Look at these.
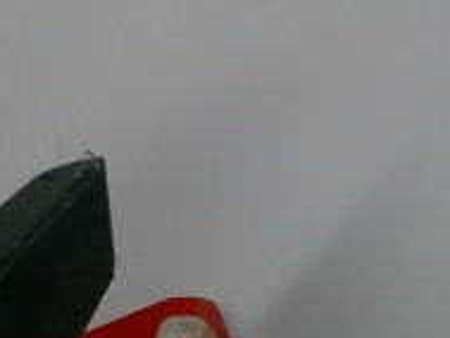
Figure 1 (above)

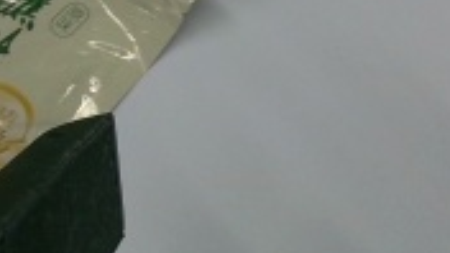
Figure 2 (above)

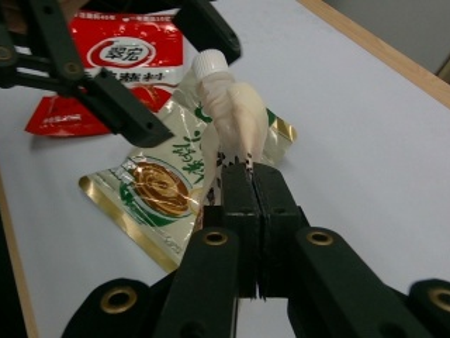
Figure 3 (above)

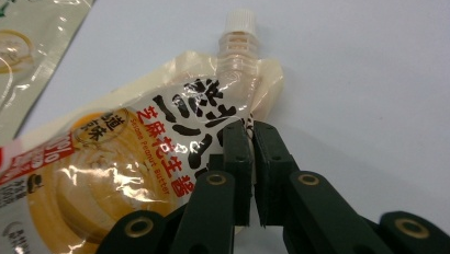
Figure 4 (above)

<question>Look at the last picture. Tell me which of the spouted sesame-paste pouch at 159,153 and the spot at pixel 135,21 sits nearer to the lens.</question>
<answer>The spouted sesame-paste pouch at 159,153</answer>
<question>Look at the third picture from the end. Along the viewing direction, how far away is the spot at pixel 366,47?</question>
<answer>0.240 m</answer>
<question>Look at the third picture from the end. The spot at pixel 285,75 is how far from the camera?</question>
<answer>0.228 m</answer>
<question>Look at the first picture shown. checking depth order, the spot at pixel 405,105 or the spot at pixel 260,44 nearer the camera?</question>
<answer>The spot at pixel 405,105</answer>
